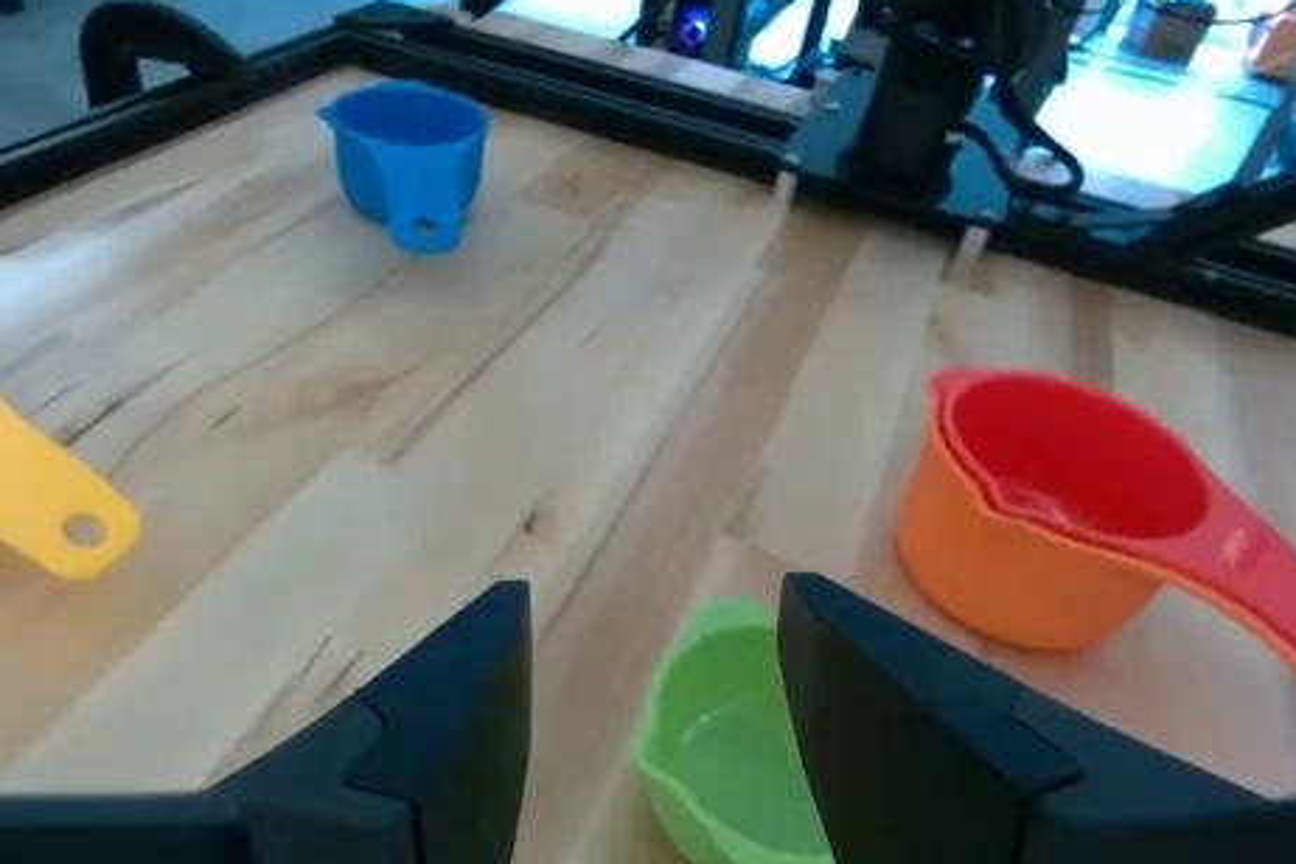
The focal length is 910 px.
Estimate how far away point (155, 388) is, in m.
0.338
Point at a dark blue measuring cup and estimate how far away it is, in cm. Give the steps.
Location: (402, 158)
Endpoints: (336, 154), (481, 177)
Size in pixels = sqrt((481 - 336)**2 + (177 - 154)**2) = 147 px
Actual size ~ 7.1 cm
Distance from the camera = focal length * actual size / size in pixels = 910 * 7.1 / 147 = 44.0 cm
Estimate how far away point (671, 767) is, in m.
0.233
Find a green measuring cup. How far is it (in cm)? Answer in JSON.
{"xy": [719, 767], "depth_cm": 23.9}
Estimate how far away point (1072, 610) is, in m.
0.273
